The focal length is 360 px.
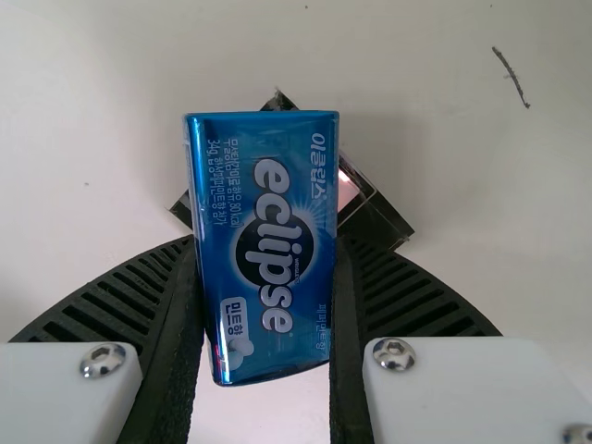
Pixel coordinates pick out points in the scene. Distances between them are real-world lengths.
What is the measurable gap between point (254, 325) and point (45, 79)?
11.1 centimetres

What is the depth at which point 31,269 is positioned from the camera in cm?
14.8

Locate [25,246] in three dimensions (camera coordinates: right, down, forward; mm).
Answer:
(-109, 10, 145)

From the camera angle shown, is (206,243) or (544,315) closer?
(206,243)

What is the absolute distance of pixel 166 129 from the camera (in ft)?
0.417

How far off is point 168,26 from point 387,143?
8.2cm

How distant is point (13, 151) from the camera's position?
133 mm

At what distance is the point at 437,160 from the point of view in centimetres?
12.5

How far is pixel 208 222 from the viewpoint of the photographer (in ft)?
0.299

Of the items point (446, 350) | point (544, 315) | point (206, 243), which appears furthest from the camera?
point (544, 315)

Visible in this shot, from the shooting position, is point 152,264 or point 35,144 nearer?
point 152,264

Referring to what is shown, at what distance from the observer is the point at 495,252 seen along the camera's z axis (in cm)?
13.5

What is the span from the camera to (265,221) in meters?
0.094

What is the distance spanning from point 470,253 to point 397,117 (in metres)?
0.058

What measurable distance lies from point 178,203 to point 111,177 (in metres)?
0.026

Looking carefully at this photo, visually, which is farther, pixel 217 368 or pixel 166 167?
pixel 166 167

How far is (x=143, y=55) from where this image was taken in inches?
4.72

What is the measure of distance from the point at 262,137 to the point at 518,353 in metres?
0.069

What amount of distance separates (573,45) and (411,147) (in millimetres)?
57

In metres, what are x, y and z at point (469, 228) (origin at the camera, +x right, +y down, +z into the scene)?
(0.063, 0.003, 0.132)

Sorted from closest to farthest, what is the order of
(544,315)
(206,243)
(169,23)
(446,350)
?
1. (446,350)
2. (206,243)
3. (169,23)
4. (544,315)

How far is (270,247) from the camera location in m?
0.096

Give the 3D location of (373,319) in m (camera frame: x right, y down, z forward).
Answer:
(0.017, 0.021, 0.079)
